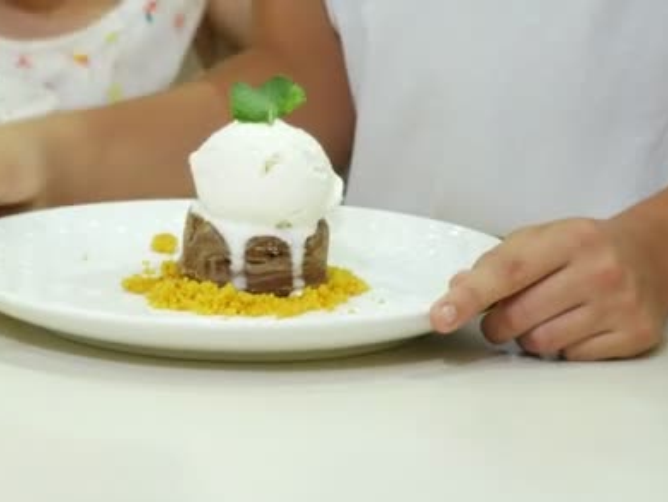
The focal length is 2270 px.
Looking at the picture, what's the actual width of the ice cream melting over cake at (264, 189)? 6.0 cm
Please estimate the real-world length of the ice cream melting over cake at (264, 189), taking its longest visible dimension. 8.9 cm
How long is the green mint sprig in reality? 3.4 cm
